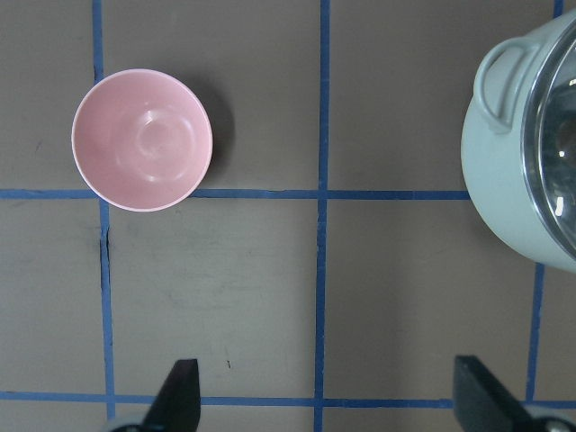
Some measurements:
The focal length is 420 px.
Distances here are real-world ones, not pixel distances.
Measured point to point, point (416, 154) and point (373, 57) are 11 cm apart.
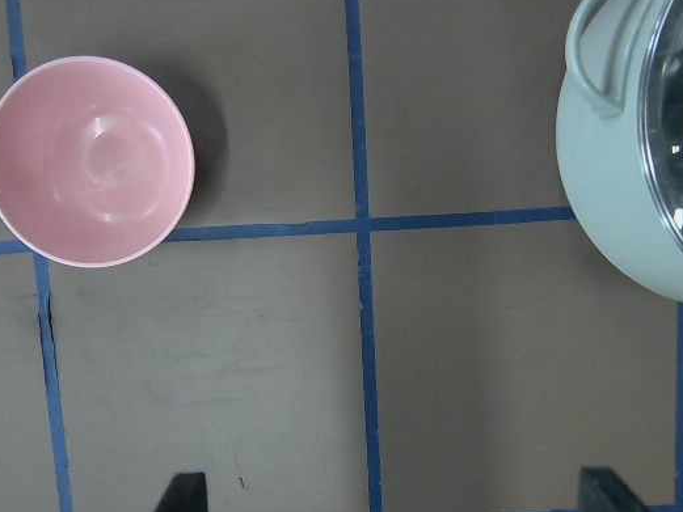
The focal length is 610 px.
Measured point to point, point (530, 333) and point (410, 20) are 25 cm apart.
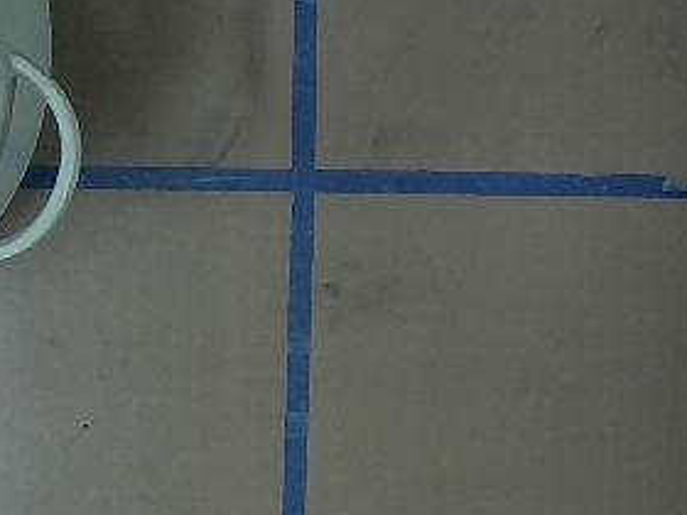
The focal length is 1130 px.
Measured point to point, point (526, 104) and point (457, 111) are 3 cm apart.
